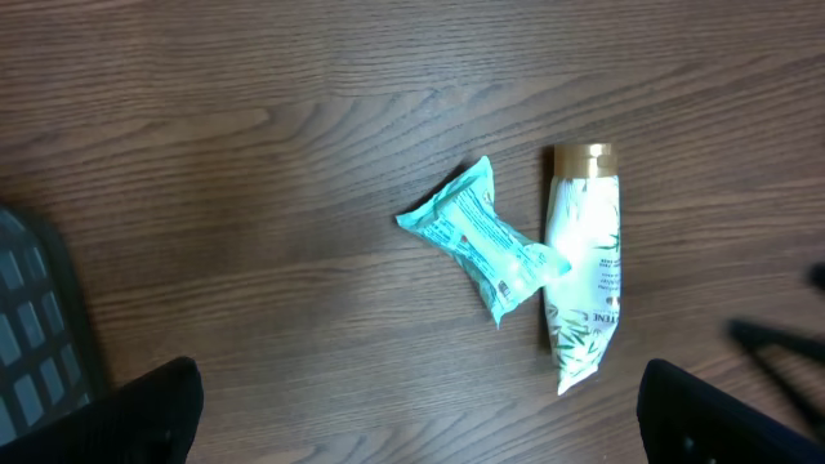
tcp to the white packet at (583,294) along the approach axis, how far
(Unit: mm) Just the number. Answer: 216
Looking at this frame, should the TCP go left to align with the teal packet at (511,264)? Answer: no
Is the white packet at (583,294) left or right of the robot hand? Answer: right
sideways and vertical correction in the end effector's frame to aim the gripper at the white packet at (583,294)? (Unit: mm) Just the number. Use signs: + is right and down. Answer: 139, 124
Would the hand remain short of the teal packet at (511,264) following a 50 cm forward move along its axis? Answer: no
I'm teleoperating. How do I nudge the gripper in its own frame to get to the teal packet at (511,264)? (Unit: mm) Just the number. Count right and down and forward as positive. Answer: 76, 95, 215
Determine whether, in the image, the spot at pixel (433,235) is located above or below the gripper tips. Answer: above
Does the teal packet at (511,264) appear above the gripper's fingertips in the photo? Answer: yes
